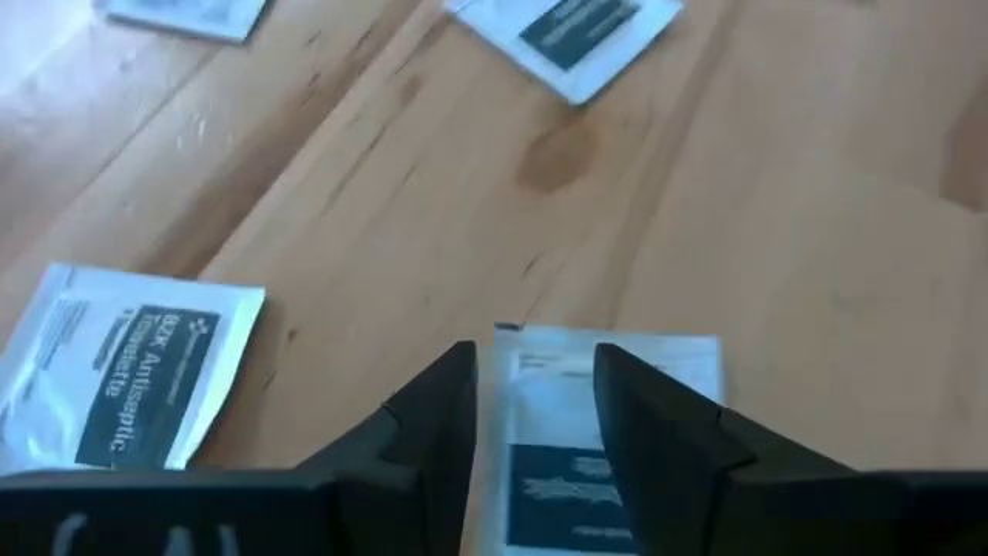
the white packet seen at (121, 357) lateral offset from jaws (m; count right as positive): -0.100
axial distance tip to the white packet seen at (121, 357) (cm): 0.8
